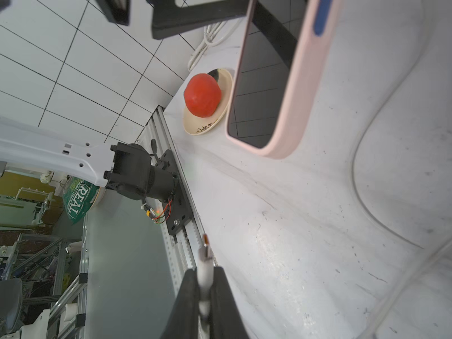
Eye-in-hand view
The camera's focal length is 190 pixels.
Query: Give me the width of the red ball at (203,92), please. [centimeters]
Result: about 7.3 centimeters
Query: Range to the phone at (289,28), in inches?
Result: about 3.2 inches
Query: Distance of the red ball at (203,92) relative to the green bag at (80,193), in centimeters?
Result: about 58.4 centimeters
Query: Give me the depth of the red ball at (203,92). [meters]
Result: about 0.381 meters
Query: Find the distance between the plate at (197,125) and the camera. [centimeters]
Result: about 44.0 centimeters
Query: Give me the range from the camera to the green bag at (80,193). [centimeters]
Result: about 68.6 centimeters
